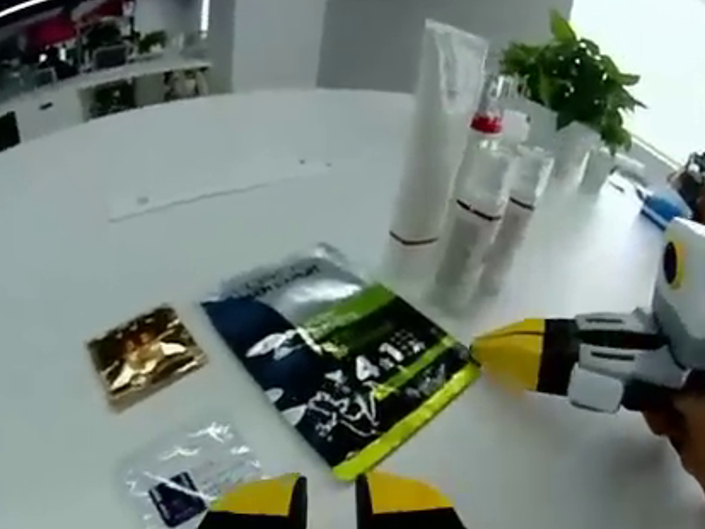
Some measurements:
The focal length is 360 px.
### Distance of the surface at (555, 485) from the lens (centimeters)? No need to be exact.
Roughly 12 centimeters.

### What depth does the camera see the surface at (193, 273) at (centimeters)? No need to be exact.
Roughly 19 centimeters.

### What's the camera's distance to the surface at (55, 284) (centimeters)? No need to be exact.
Roughly 16 centimeters.

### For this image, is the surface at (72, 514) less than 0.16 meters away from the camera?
Yes.

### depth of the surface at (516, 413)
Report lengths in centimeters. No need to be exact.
Roughly 15 centimeters.

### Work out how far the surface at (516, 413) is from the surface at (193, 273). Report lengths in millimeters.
Roughly 185 millimeters.

